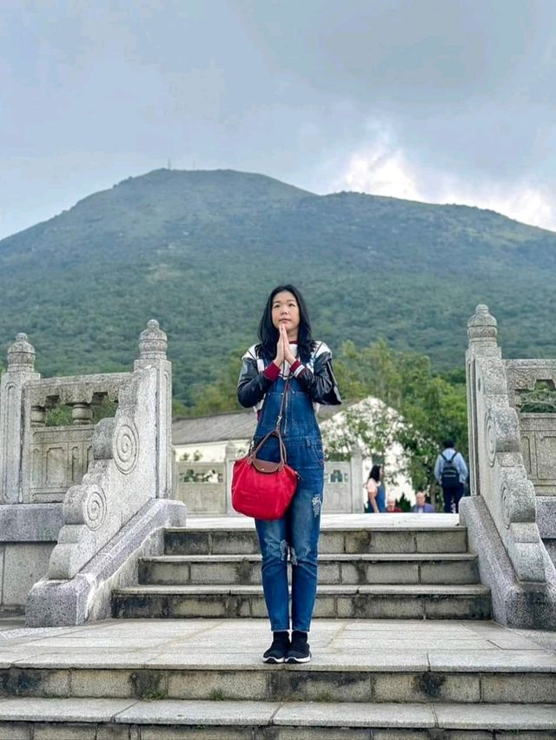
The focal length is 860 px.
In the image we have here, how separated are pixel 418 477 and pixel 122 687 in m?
31.4

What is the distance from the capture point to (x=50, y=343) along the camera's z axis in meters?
64.3

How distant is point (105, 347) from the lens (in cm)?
6388

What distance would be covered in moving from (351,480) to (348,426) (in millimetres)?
10102

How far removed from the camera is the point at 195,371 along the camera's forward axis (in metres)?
66.0

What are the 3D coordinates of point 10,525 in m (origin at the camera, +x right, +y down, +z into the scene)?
(-2.44, 1.42, 7.87)

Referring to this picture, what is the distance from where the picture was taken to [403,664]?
4.21 meters

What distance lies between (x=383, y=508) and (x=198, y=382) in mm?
43506

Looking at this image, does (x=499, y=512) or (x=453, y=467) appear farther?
(x=453, y=467)

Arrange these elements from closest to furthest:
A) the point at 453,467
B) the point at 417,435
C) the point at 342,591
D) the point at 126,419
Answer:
the point at 342,591 → the point at 126,419 → the point at 453,467 → the point at 417,435

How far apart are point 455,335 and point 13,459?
2411 inches

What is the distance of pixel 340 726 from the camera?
3.80m

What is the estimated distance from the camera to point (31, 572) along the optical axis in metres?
7.81

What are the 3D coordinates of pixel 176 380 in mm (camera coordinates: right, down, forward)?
(-7776, 834, 66188)

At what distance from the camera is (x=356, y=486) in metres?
25.2

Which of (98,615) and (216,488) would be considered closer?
(98,615)

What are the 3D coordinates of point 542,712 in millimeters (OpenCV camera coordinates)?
(1215, 1574, 3955)

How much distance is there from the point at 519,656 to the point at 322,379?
70.3 inches

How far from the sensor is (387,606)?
6.34 m

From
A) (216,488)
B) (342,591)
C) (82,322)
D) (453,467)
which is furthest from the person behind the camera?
(82,322)

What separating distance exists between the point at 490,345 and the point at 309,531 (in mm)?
3877

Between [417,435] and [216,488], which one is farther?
[417,435]

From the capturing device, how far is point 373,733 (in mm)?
3777
